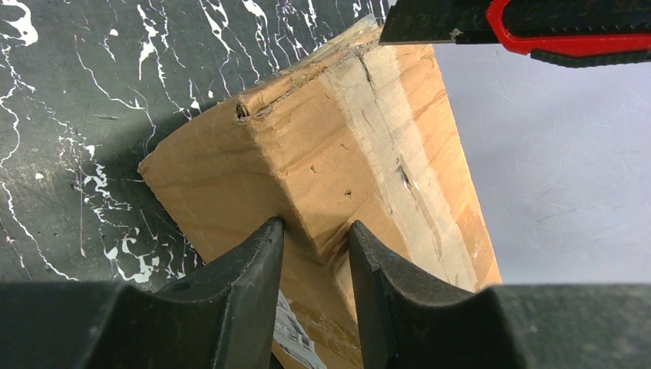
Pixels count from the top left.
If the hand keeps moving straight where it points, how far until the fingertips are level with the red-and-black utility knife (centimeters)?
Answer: 2.2
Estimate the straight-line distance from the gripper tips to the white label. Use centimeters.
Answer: 13.0
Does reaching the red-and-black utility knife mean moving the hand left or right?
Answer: right
